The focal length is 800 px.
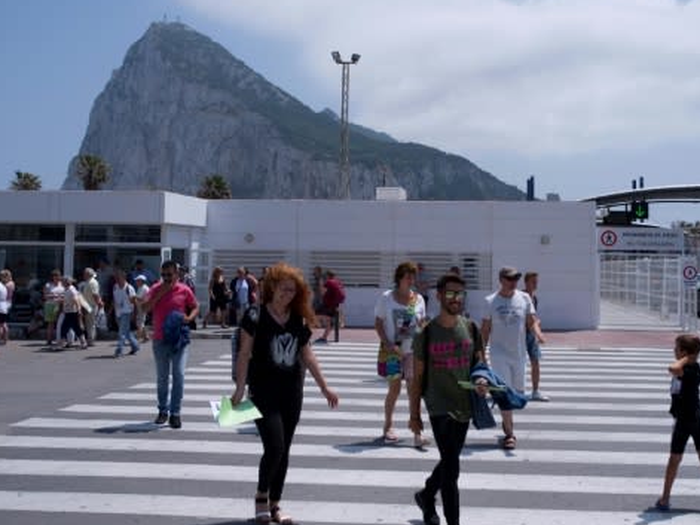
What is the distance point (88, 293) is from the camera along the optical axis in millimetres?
19035

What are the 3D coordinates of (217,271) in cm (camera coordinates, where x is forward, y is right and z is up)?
(2176, -348, -22)

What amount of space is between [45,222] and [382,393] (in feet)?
49.5

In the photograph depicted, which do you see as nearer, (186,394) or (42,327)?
(186,394)

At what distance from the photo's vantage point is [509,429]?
8.19 m

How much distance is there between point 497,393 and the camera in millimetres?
5760

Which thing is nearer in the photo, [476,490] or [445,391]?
[445,391]

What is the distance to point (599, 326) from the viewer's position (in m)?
24.0

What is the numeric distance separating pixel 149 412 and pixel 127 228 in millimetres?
13816

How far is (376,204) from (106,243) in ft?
25.6

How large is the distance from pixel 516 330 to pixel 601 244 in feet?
68.6

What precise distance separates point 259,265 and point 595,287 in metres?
10.3

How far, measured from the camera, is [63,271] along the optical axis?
23650 mm

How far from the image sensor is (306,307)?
237 inches

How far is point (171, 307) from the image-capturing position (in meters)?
9.48

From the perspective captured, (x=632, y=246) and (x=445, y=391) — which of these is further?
(x=632, y=246)

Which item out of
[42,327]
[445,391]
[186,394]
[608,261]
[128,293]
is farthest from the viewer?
[608,261]

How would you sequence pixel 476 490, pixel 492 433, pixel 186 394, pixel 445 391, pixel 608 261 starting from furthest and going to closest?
pixel 608 261
pixel 186 394
pixel 492 433
pixel 476 490
pixel 445 391

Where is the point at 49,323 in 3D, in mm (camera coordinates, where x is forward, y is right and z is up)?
(18760, -6673, -1341)

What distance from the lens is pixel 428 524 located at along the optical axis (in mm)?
5835

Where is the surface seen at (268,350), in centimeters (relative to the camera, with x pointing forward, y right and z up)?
(587, -58, -62)

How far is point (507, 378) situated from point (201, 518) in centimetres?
379

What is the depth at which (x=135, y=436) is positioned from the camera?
9060 mm
